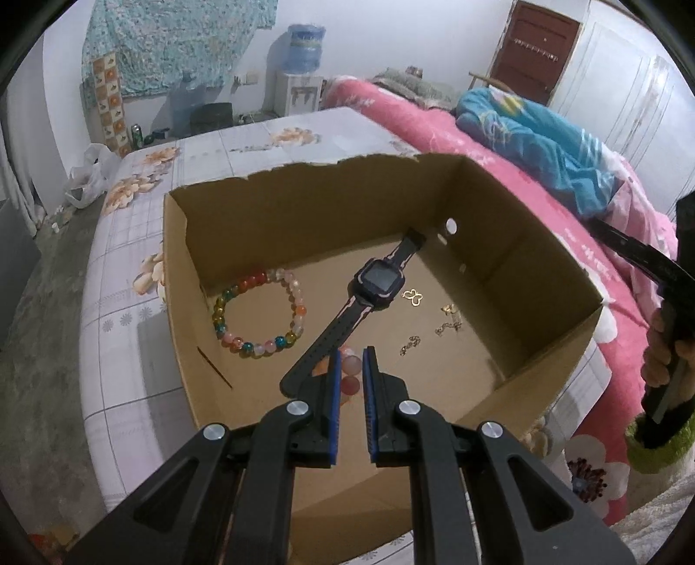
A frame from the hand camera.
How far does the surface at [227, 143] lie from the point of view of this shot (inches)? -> Roughly 16.2 inches from the viewpoint.
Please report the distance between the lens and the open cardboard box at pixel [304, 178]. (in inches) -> Close to 7.5 inches.
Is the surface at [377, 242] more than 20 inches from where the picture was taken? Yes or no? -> No
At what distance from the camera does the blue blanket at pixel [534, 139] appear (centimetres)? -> Its depth is about 46.8 centimetres.
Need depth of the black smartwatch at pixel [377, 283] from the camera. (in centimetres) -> I'd say 25.0 centimetres.
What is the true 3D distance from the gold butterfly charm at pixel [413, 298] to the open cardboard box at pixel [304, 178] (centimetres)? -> Just about 15.4 centimetres.
